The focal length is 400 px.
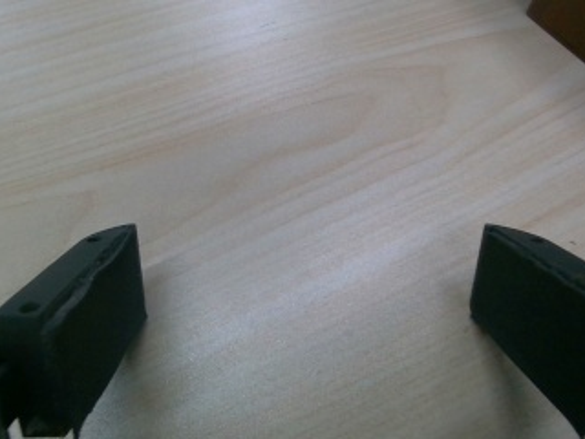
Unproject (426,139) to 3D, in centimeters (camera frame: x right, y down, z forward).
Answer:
(4.3, -2.6, 13.1)

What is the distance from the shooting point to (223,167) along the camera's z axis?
0.396ft

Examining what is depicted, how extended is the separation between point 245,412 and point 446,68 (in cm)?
13.3

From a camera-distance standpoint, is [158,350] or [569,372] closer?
[569,372]

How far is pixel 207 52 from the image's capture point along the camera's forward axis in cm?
14.5

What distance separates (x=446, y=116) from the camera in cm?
13.6

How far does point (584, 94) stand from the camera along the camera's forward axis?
0.14m

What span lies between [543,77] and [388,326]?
0.11 meters

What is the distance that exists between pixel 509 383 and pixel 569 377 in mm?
32

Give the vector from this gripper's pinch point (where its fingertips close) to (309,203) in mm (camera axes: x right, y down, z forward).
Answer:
(3, -12, 2)

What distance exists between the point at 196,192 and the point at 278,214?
0.03 metres

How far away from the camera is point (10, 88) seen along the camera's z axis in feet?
0.43

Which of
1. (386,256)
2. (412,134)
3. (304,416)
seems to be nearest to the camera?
(304,416)

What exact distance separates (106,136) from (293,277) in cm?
7.6

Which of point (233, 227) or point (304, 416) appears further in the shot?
point (233, 227)

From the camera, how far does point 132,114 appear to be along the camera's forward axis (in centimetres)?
12.9

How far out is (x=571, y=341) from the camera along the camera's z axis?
6.7 cm

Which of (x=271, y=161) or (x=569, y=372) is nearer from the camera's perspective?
(x=569, y=372)

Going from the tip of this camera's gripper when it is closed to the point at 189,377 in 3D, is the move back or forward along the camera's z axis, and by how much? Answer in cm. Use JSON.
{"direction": "back", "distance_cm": 2.3}

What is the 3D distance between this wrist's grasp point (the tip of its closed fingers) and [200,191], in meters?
0.03

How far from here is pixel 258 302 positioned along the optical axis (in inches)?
3.98

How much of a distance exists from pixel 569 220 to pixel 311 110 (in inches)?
3.28

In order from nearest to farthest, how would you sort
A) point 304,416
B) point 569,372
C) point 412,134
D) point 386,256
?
point 569,372 → point 304,416 → point 386,256 → point 412,134

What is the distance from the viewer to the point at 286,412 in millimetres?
89

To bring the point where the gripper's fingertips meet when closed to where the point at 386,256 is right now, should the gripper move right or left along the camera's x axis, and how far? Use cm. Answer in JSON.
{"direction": "right", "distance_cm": 2.3}

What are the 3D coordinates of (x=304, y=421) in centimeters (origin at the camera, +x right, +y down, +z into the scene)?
(0.2, 4.5, 8.9)

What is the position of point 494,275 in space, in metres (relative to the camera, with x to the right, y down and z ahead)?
(0.041, 0.011, 0.084)
